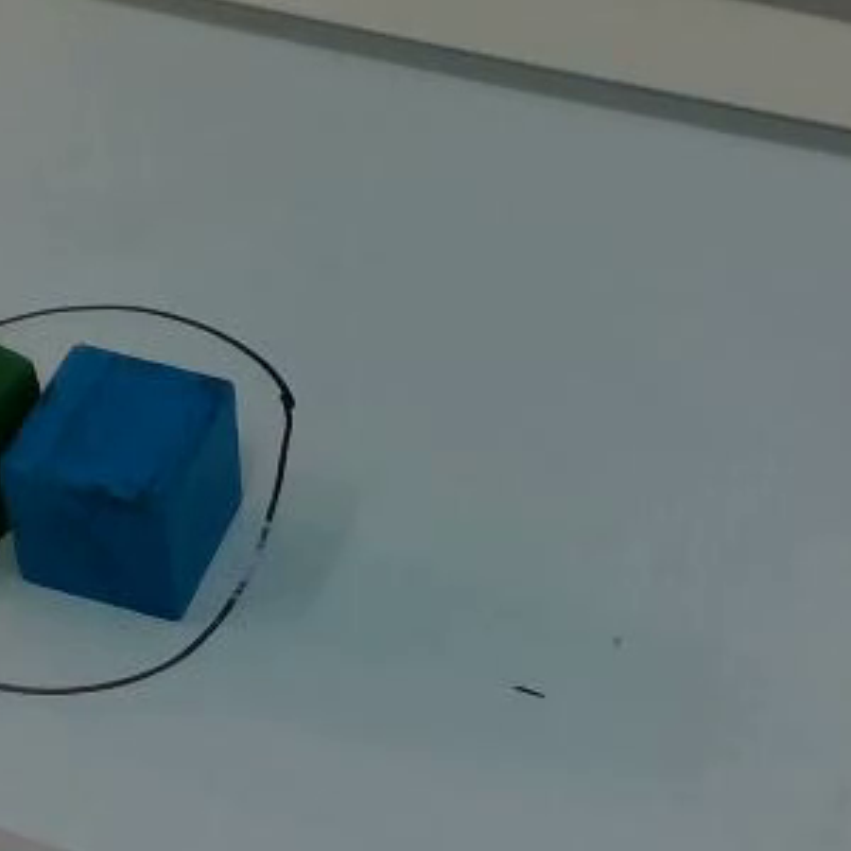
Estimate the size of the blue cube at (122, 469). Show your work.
Physical size ≈ 6.8 cm
Edge pixels: (88, 598), (151, 362)
Size in pixels = √((151 - 88)² + (598 - 362)²) = 244 px
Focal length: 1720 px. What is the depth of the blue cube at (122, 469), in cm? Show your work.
Depth = focal length × physical size / size in pixels = 1720 × 6.8 / 244 = 47.9 cm
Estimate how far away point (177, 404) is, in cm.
46.6
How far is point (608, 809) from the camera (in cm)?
44.3
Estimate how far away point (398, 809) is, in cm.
44.4
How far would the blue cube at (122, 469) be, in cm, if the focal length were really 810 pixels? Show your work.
Depth = focal length × physical size / size in pixels = 810 × 6.8 / 244 = 22.6 cm
